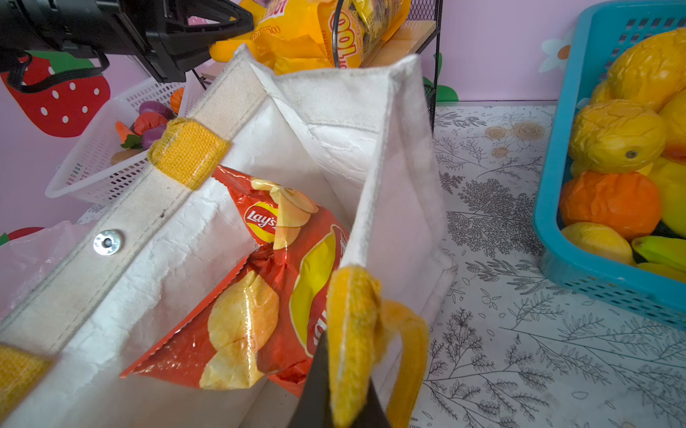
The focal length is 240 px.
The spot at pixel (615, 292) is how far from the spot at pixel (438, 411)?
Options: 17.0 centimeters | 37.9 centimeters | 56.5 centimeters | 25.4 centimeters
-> 17.0 centimeters
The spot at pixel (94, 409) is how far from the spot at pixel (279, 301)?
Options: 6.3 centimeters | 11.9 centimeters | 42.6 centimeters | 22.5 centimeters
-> 11.9 centimeters
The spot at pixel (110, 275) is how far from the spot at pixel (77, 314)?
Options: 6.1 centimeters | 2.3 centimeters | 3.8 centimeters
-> 2.3 centimeters
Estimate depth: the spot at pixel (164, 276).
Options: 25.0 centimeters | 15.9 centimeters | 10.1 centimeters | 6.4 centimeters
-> 15.9 centimeters
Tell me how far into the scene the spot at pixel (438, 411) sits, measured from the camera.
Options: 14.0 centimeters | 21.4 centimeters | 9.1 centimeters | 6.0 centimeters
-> 21.4 centimeters
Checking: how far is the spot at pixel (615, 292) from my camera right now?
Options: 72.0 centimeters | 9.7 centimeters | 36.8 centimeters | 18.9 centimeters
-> 18.9 centimeters
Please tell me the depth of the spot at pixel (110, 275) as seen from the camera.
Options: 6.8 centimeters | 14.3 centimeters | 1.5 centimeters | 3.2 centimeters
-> 14.3 centimeters
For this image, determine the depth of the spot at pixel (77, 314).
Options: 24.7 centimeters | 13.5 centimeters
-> 13.5 centimeters
